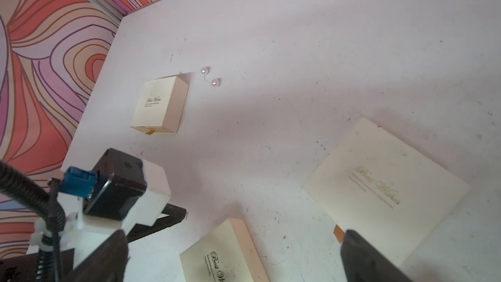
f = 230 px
**Question:** If I wanted my jaws lined up with the box at [227, 281], how far would I slide sideways? Reply in plain English.
**Answer:** Approximately 7 mm left.

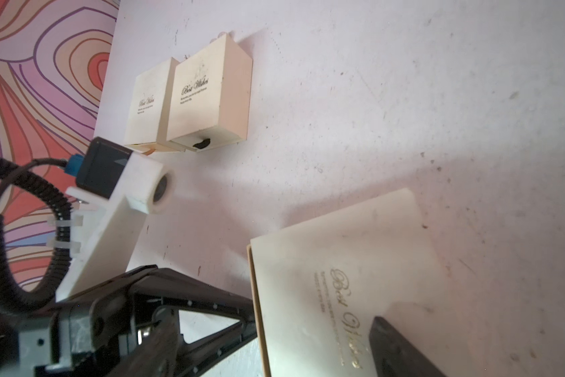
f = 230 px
**Question:** If I wanted my jaws lined up with the box at [211, 86], how far would I slide sideways? Reply in plain English.
**Answer:** Approximately 57 mm left.

